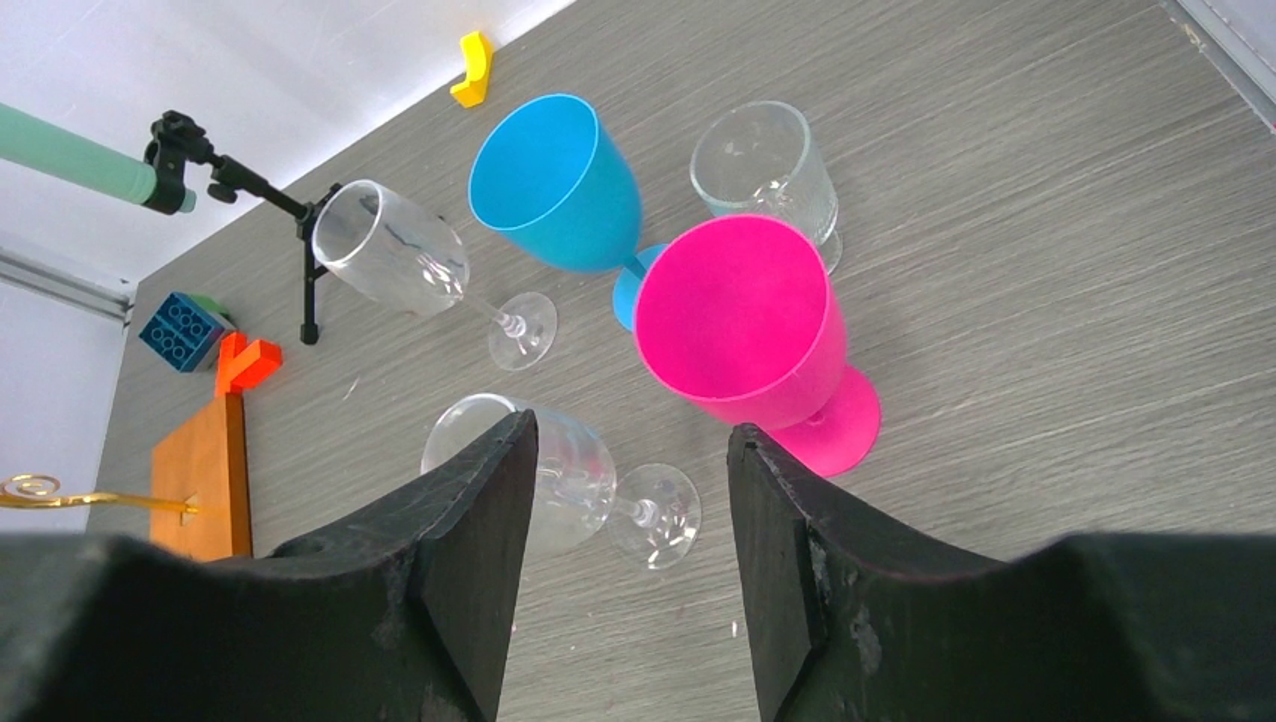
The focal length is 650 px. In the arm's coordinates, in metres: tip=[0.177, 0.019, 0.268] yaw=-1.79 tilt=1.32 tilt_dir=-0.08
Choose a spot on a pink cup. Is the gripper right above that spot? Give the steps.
Pink cup: pixel (738, 315)
Where the gripper would land: (856, 556)
Gap right in the image ≈ -0.022 m
Gap up in the image ≈ 0.105 m
Image right, in the arm's axes = (cos(yaw), sin(yaw)) = (cos(-1.79), sin(-1.79)) = (-0.217, -0.976)
Image up, in the arm's axes = (-sin(yaw), cos(yaw)) = (0.976, -0.217)
Move = gap right × image right + gap up × image up = -0.022 × (-0.217, -0.976) + 0.105 × (0.976, -0.217) = (0.107, -0.001) m
Target = tip + move = (0.177, 0.019) + (0.107, -0.001) = (0.284, 0.018) m
Length of the move = √(0.107² + (-0.001)²) = 0.107 m
Lined up (within 0.02 m)? 0.107 ≥ 0.02, so no
